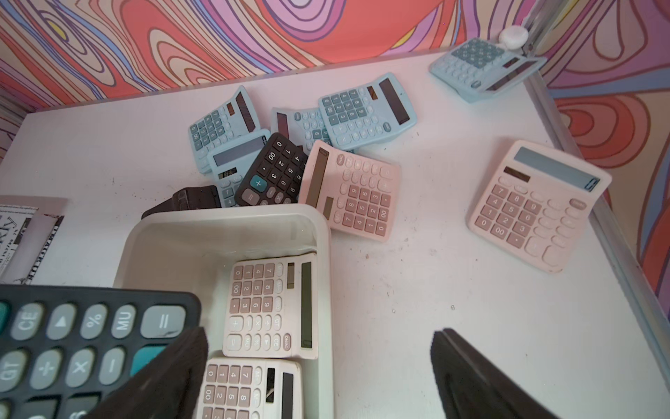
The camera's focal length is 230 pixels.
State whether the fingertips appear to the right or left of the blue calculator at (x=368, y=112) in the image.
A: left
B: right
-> A
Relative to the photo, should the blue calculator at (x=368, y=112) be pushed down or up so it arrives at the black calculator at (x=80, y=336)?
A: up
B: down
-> B
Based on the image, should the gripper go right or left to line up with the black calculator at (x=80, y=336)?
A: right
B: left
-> B
